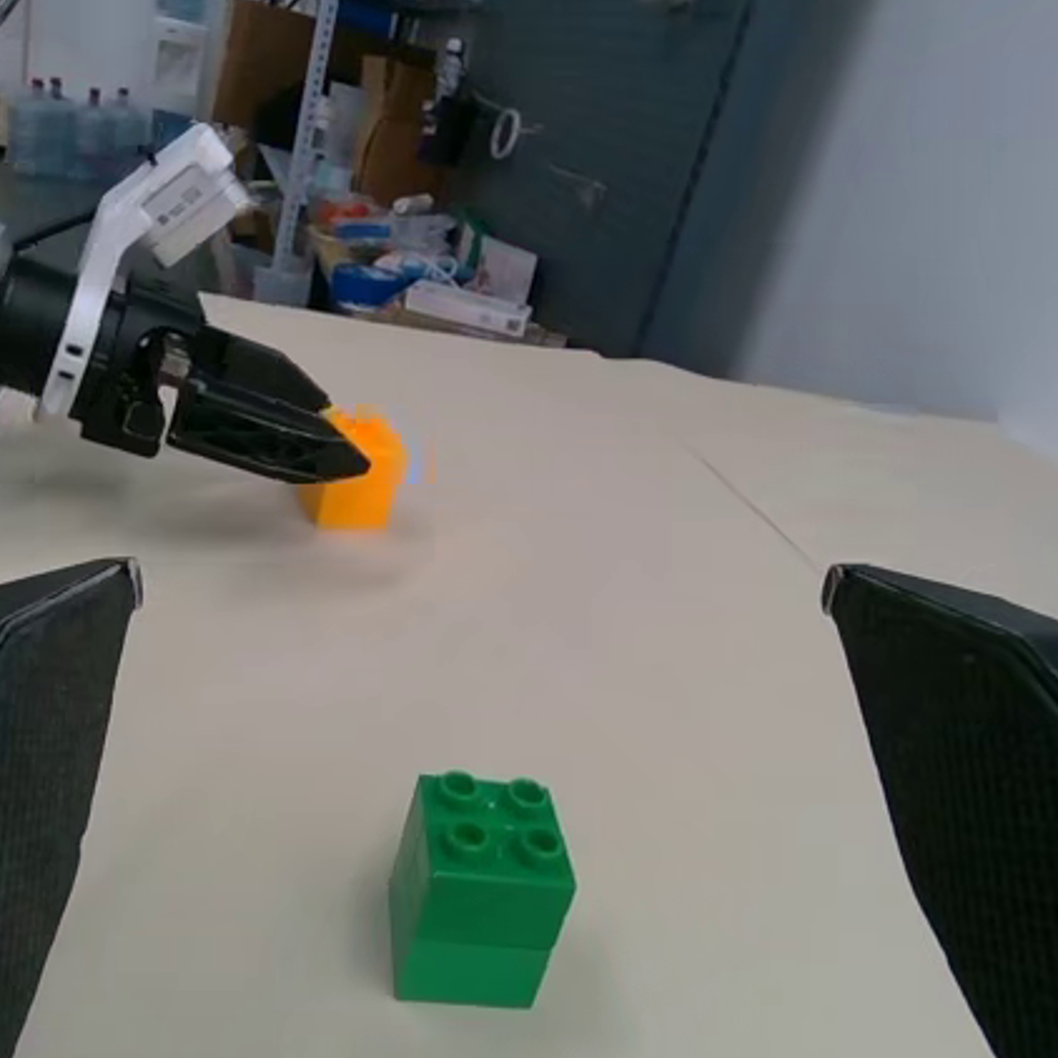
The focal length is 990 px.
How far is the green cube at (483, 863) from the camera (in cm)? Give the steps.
Physical span: about 4.9 cm
Endpoints: (474, 1003), (489, 780)
Span in pixels = sqrt((489 - 474)^2 + (1003 - 780)^2) = 224 px
Depth = focal length * physical span / span in pixels = 990 * 4.9 / 224 = 21.7 cm
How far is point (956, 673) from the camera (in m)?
0.078
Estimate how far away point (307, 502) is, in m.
0.421
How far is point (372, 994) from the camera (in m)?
0.219
